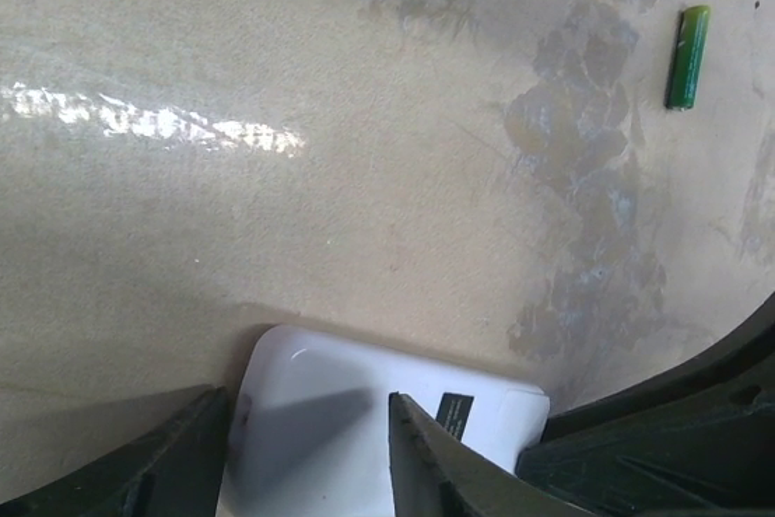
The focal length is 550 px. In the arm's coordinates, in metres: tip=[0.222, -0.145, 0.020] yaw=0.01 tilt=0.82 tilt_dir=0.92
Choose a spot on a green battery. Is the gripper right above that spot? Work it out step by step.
Green battery: pixel (695, 18)
Spot straight below the gripper: (306, 404)
Error right in the picture ~ 0.208 m
Error up in the picture ~ 0.132 m
Picture right, in the arm's axes = (cos(yaw), sin(yaw)) = (cos(0.01), sin(0.01)) = (1.000, 0.010)
Picture up, in the arm's axes = (-sin(yaw), cos(yaw)) = (-0.010, 1.000)
Move = error right * picture right + error up * picture up = 0.208 * (1.000, 0.010) + 0.132 * (-0.010, 1.000) = (0.207, 0.134) m
New position = tip + move = (0.222, -0.145) + (0.207, 0.134) = (0.429, -0.011) m
Length of the move = sqrt(0.207**2 + 0.134**2) = 0.247 m
Lined up (within 0.02 m)? 0.247 >= 0.02, so no
